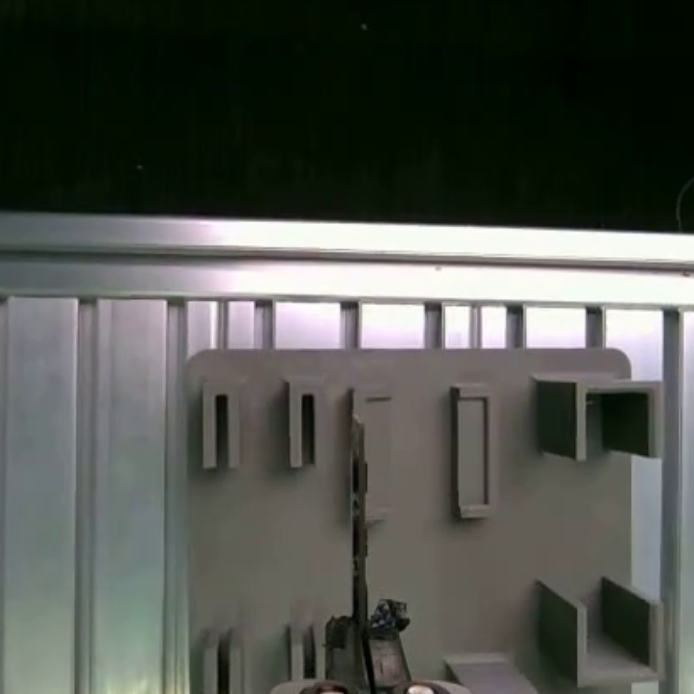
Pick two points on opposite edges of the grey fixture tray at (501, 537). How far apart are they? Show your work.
True size: about 20.5 cm
Edge pixels: (189, 536), (629, 533)
Apparent size = sqrt((629 - 189)^2 + (536 - 533)^2) = 440 px
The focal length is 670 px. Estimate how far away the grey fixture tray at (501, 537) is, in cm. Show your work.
Depth = focal length * true size / apparent size = 670 * 20.5 / 440 = 31.2 cm
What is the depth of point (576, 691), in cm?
31.3
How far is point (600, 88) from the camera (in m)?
1.167
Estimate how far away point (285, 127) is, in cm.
111.3
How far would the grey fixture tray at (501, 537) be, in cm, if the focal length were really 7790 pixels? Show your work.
Depth = focal length * true size / apparent size = 7790 * 20.5 / 440 = 362.9 cm
